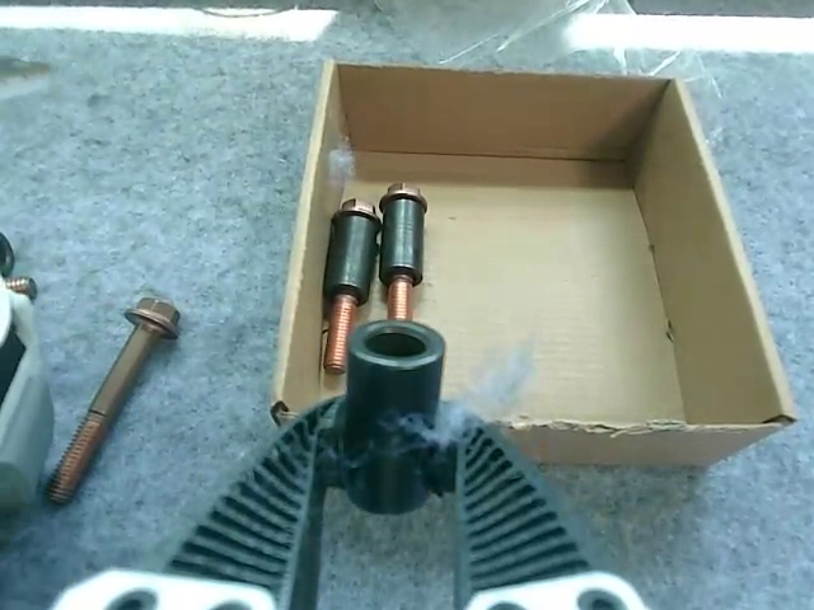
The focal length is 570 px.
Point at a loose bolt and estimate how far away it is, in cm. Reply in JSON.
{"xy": [116, 395], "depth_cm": 20.3}
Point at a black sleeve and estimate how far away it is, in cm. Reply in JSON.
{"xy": [396, 383], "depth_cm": 10.5}
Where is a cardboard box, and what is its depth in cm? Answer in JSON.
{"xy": [712, 319], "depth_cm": 20.6}
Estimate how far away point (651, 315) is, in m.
0.240
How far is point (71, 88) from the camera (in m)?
0.292
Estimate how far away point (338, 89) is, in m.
0.242
